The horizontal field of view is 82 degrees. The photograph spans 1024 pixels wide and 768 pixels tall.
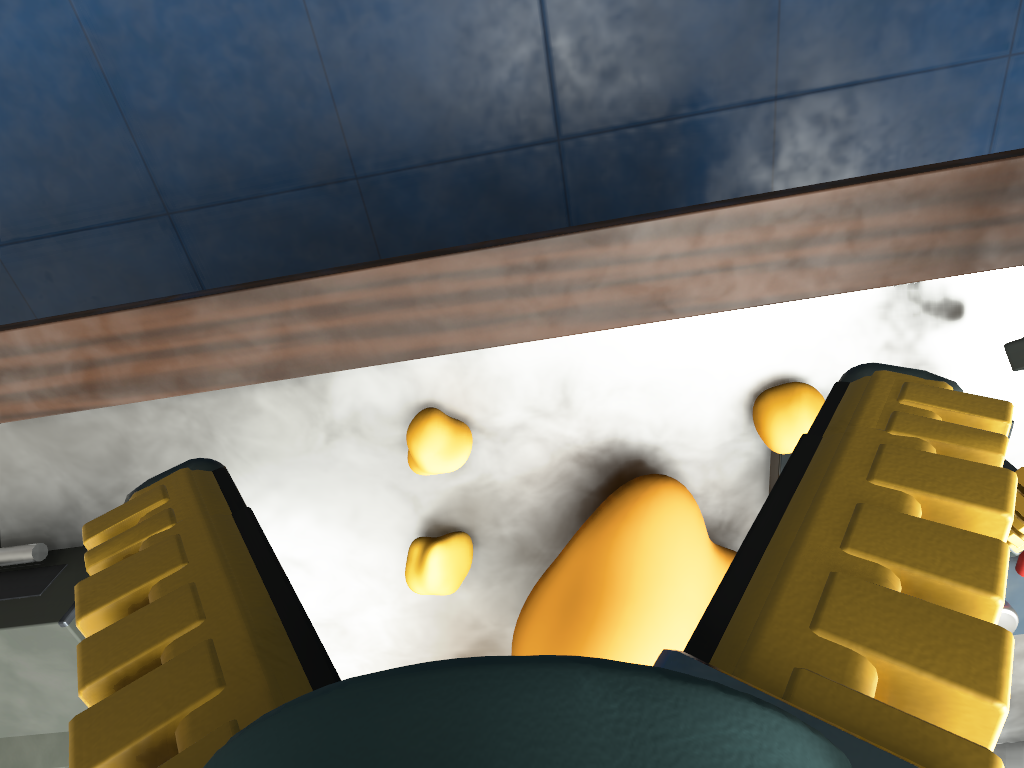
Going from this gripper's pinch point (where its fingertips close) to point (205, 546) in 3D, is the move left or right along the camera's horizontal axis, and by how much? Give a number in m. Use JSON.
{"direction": "left", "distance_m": 0.049}

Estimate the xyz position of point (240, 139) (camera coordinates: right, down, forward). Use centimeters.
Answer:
(-51.9, -46.7, 111.9)

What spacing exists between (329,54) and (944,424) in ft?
3.927

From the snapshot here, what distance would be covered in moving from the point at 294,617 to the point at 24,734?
2.544 ft

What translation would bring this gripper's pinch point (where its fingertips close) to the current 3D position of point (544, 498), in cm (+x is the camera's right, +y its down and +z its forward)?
(2.8, 9.2, 44.6)

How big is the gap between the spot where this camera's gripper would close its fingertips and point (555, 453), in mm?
424

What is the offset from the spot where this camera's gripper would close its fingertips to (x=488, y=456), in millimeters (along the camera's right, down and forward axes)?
(-25, 48, 423)

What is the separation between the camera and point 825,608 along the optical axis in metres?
0.061

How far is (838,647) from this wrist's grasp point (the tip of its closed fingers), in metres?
0.066

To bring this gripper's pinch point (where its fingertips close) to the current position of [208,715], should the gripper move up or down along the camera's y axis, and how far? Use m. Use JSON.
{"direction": "down", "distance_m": 0.018}

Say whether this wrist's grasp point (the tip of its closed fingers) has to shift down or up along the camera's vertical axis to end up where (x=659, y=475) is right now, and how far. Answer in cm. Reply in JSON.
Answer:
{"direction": "down", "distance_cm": 6.0}

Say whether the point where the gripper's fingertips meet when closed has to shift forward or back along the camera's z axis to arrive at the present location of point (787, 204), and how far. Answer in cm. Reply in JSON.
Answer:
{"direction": "forward", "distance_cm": 28.7}

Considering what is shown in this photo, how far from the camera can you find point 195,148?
3.703 feet

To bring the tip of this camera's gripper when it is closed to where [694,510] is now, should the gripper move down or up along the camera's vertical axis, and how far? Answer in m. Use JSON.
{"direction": "down", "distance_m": 0.089}

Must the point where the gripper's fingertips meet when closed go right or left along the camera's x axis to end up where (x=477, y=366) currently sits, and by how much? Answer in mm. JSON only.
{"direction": "left", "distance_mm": 32}

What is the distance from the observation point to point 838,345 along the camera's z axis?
0.478 meters

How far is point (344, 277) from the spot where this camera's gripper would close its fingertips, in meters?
0.357

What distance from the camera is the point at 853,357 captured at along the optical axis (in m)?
0.484

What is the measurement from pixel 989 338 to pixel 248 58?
46.12 inches

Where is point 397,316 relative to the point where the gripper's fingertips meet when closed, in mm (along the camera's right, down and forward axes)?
(-91, -70, 333)
